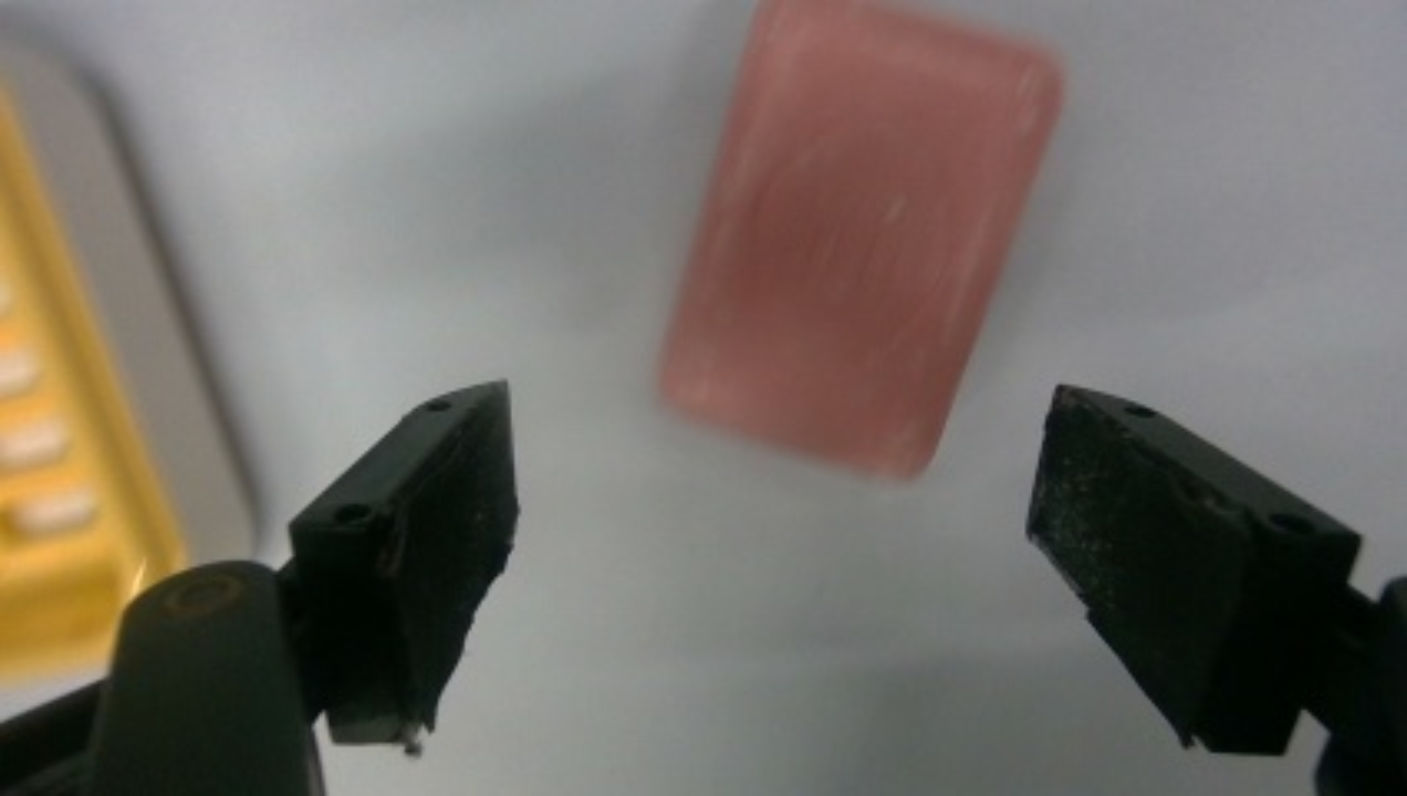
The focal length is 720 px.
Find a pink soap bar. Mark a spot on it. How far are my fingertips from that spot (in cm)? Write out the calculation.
Where the fingertips would meet: pixel (759, 439), depth ≈ 11.2 cm
Pink soap bar: pixel (861, 237), depth ≈ 11.9 cm
Forward = object depth - fingertip depth = 11.9 - 11.2 = 0.7 cm
Right of the fingertips ≈ 1.7 cm
Down from the fingertips ≈ -3.3 cm
Distance = sqrt(forward^2 + right^2 + down^2) = sqrt(0.7^2 + 1.7^2 + (-3.3)^2) = 3.8 cm
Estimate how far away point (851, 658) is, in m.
0.166
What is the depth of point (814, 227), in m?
0.120
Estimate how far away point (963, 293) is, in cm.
11.9
